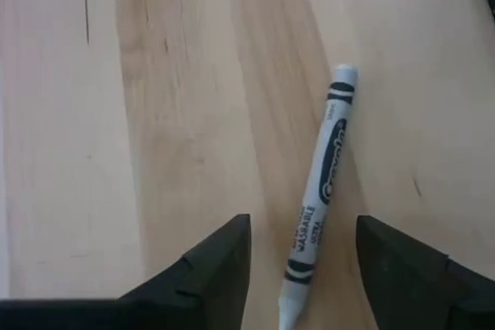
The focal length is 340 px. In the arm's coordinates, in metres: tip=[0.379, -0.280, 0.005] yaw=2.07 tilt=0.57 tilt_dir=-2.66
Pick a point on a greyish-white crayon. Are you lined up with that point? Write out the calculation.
Greyish-white crayon: pixel (318, 200)
Spot straight below the gripper: (305, 229)
Gap right in the image ~ 0.004 m
Gap up in the image ~ 0.008 m
Image right, in the arm's axes = (cos(yaw), sin(yaw)) = (cos(2.07), sin(2.07)) = (-0.479, 0.878)
Image up, in the arm's axes = (-sin(yaw), cos(yaw)) = (-0.878, -0.479)
Move = gap right * image right + gap up * image up = 0.004 * (-0.479, 0.878) + 0.008 * (-0.878, -0.479) = (-0.009, 0.000) m
Target = tip + move = (0.379, -0.280) + (-0.009, 0.000) = (0.370, -0.280) m
Length of the move = sqrt((-0.009)**2 + 0.000**2) = 0.009 m
Lined up (within 0.02 m)? 0.009 < 0.02, so yes
